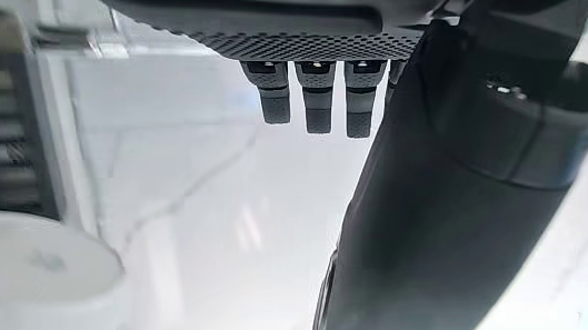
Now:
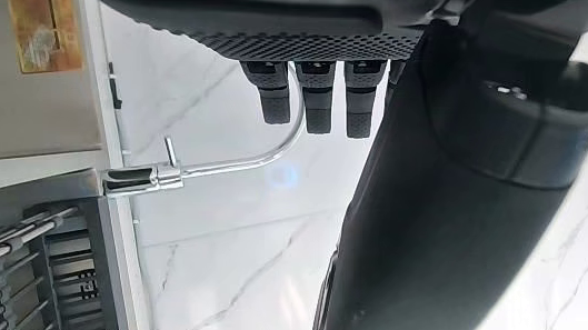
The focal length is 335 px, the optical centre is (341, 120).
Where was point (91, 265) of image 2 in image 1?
[20, 130]
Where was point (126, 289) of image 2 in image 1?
[64, 165]
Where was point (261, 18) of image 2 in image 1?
on the gripper
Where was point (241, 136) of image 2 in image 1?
hidden
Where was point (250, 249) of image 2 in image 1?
[206, 146]
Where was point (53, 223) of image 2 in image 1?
out of view
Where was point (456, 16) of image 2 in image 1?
on the gripper
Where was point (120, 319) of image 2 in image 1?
[57, 192]
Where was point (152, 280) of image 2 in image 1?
[96, 166]
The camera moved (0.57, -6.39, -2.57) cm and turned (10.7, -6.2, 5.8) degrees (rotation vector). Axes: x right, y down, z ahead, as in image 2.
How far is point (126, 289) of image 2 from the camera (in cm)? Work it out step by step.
Match in image 1: (64, 165)
Lens distortion: small
Without the rotation = (64, 165) rotated by (-10.7, 6.2, -5.8) degrees = (117, 251)
Shift in y = 251 - 289 = -38 px
Pixels from centre = 251 - 120 = 131 px
Depth = (focal length * move down - pixels from centre * move ahead) / shift = (335 * (-6.39) - 131 * (-2.57)) / (-38) = (-2140.65 - (-336.67)) / (-38) = -1803.98 / (-38) = 47.5 cm
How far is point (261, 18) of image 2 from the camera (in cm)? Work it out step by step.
Match in image 1: it moves with the camera, so can't triangulate
Depth: about 6.8 cm
